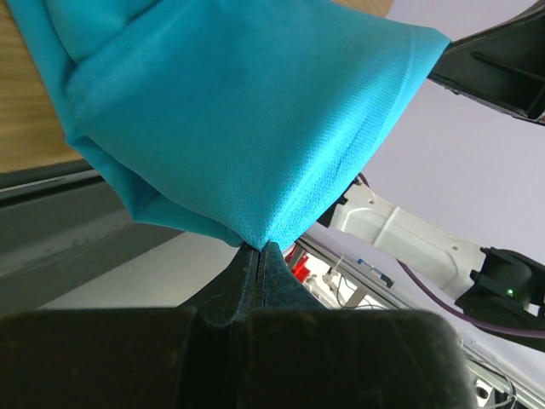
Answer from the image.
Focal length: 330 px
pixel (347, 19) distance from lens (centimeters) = 20
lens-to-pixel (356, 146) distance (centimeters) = 17
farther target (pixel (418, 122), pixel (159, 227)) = pixel (418, 122)
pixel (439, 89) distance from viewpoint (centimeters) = 66
